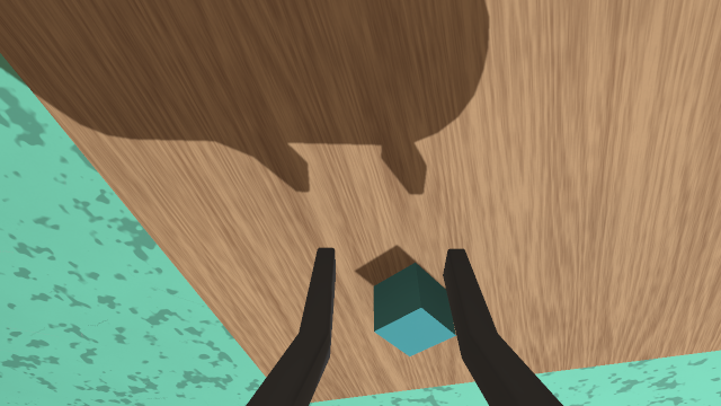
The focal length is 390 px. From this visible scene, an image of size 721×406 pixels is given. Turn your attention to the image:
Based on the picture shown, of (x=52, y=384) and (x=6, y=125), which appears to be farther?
(x=52, y=384)

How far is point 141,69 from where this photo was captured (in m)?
0.115

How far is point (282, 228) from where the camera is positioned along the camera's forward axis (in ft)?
0.498

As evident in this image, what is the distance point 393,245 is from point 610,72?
0.298ft

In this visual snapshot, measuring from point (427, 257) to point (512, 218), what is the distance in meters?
0.036

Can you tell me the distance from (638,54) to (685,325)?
144mm

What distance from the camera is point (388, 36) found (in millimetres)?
108

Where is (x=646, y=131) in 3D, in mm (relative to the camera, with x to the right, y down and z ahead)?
(91, -23, 124)

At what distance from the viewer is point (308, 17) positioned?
10.6 centimetres

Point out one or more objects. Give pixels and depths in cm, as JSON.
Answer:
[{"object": "cube", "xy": [412, 310], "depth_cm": 14.5}]

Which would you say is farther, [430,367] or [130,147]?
[430,367]

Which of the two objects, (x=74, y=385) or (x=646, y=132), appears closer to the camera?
(x=646, y=132)

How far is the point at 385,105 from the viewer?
4.75 inches

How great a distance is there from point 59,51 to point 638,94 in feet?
0.557

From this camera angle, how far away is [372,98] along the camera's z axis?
119mm

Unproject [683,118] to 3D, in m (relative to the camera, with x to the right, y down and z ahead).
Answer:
(0.100, -0.026, 0.122)

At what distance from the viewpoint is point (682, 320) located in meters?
0.182

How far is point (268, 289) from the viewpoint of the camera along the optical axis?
173mm
